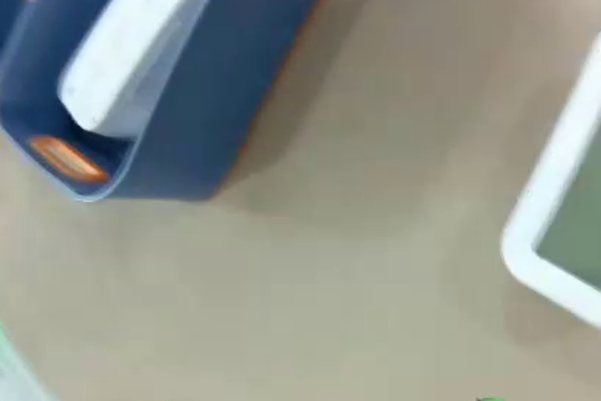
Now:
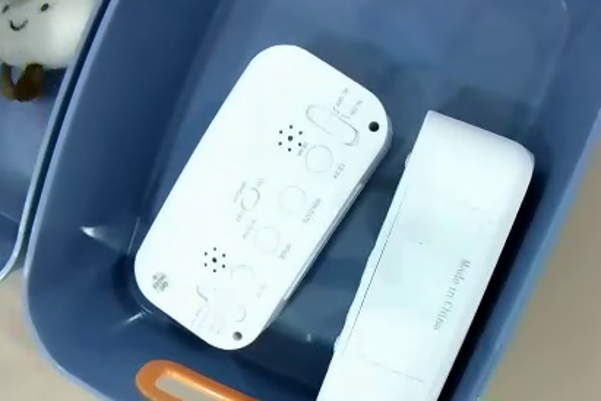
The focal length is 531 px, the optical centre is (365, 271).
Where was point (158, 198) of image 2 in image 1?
hidden
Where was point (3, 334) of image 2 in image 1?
[16, 168]
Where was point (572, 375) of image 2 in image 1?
[346, 195]
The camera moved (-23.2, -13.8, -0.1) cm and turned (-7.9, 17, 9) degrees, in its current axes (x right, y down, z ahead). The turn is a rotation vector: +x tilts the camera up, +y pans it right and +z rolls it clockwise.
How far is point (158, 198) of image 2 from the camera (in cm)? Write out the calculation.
Same point in image 1: hidden, so can't triangulate
Estimated depth ≈ 28.3 cm
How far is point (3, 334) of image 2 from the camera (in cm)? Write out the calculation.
Same point in image 1: (16, 168)
Lens distortion: too large to triangulate
Estimated depth ≈ 32.0 cm
